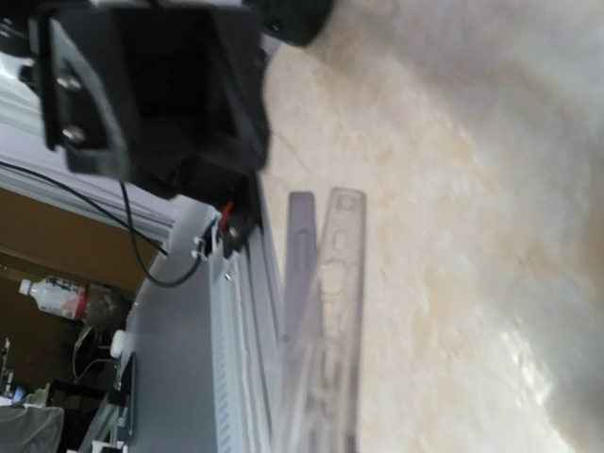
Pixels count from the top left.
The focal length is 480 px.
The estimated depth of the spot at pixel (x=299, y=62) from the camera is 549mm.
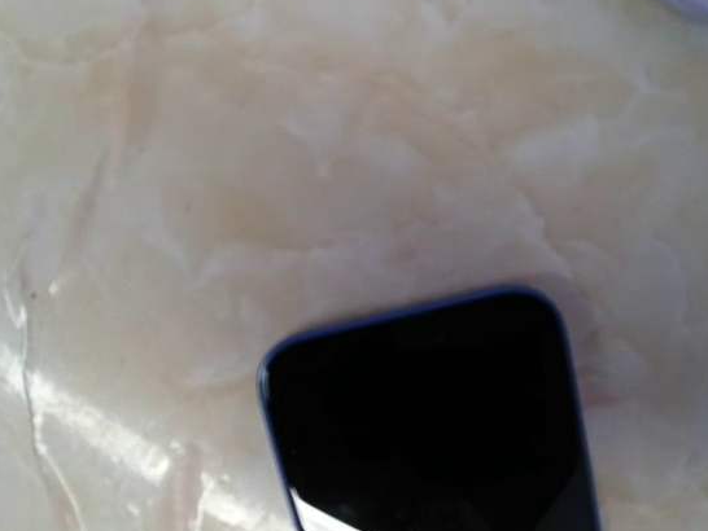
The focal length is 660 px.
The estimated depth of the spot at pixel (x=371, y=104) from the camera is 153mm.
